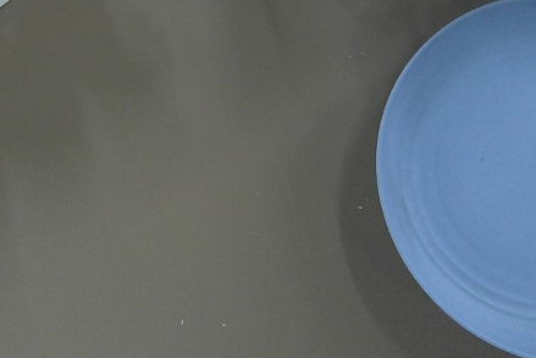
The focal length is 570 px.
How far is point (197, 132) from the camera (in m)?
0.39
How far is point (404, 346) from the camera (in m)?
0.36
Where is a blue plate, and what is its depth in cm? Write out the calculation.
Position in the image: (481, 142)
Edges: (481, 7), (481, 337)
Apparent size = 337 - 7 = 330 px
Physical size ~ 20.5 cm
Depth = focal length * physical size / apparent size = 570 * 20.5 / 330 = 35.4 cm
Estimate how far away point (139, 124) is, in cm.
38.8
